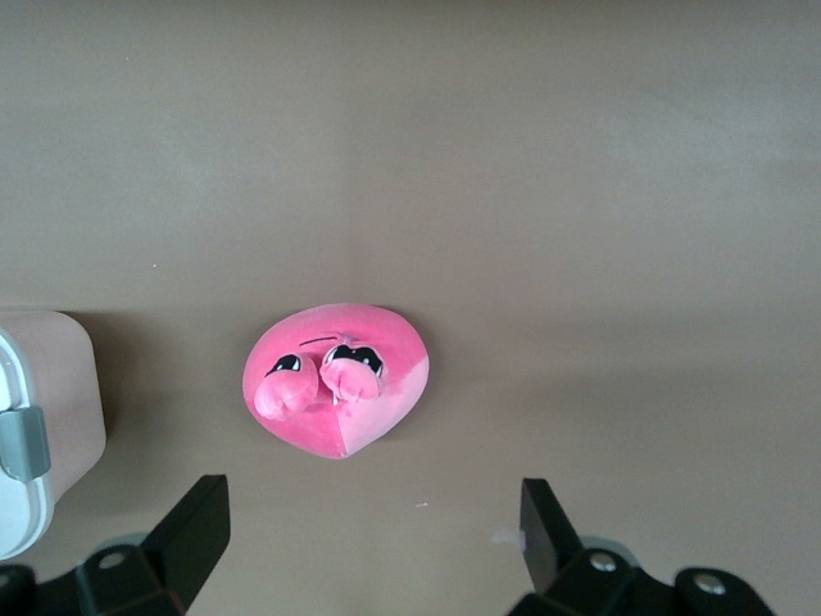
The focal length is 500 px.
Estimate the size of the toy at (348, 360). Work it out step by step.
Physical size ≈ 16.3 cm
Endpoints: (275, 434), (395, 313)
Apparent size = √((395 - 275)² + (434 - 313)²) = 170 px
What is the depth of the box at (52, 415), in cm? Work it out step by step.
Physical size ≈ 20.8 cm
Endpoints: (52, 312), (52, 516)
Apparent size = 516 - 312 = 204 px
Depth = focal length × physical size / apparent size = 500 × 20.8 / 204 = 51.0 cm
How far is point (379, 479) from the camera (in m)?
0.606
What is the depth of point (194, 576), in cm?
13.5
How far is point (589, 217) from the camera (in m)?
0.553
